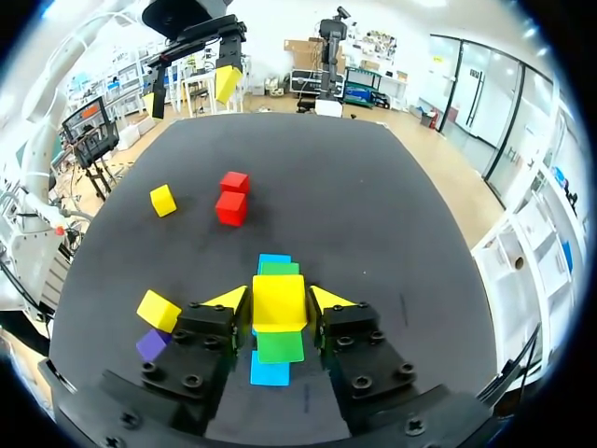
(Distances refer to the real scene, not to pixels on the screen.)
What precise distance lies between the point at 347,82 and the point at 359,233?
4100 millimetres

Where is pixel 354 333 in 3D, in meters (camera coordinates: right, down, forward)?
(0.026, 0.045, 0.063)

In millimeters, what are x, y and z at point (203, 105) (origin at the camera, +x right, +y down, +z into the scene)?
(-1385, -1904, 2734)

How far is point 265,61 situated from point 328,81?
200.7 cm

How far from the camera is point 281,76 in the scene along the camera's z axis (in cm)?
320.8

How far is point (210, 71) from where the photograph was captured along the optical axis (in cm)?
171.2

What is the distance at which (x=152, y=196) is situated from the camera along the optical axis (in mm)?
237

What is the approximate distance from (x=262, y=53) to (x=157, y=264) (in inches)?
166.16

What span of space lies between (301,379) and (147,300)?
0.16m

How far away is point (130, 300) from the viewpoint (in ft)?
0.54

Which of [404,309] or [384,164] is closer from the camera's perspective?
[404,309]

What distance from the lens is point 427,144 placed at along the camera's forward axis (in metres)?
2.43

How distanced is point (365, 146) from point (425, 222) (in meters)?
0.23

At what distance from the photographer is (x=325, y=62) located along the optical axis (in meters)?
1.77

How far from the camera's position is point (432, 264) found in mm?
212

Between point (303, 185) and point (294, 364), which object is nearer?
point (294, 364)

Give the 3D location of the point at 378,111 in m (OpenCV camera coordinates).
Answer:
(1.823, -2.095, 3.179)

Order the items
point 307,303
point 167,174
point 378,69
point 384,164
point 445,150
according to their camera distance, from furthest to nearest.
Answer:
point 378,69 > point 445,150 > point 384,164 > point 167,174 > point 307,303

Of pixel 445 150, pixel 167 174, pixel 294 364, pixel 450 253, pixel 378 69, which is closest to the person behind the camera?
pixel 294 364

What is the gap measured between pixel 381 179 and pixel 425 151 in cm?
278.3

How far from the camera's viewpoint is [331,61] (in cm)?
169.9

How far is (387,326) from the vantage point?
165 millimetres

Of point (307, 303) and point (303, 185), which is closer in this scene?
point (307, 303)
